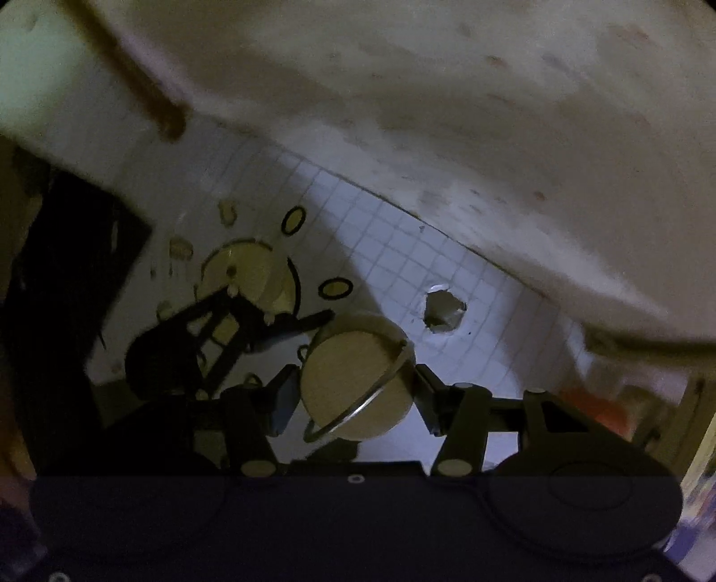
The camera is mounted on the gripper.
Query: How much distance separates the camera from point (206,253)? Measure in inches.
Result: Point (206,253) sits 11.7 inches from the camera.
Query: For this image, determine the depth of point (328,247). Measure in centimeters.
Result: Relative to the camera, point (328,247) sits at a depth of 29.7 centimeters.
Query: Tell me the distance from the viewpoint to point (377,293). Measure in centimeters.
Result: The distance between the lens and point (377,293) is 29.1 centimeters.
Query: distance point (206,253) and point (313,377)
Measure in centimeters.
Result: The distance separating point (206,253) and point (313,377) is roughly 25.0 centimeters.
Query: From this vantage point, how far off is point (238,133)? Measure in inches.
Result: The camera is separated from point (238,133) by 11.9 inches.
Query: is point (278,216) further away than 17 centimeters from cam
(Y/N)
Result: Y
